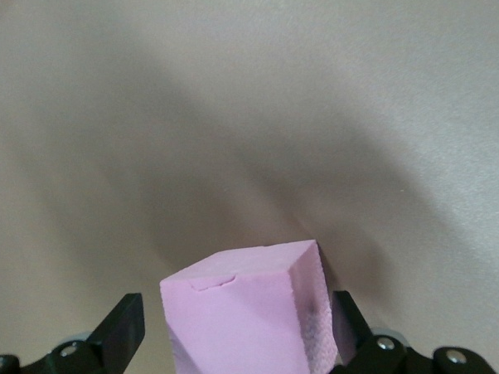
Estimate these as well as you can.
How big is the sideways gap from the hand to the pink block, and which way? Measure in millimetres.
6 right
Please tell me the depth of the pink block as seen from the camera. Measure in millimetres. Number only.
124
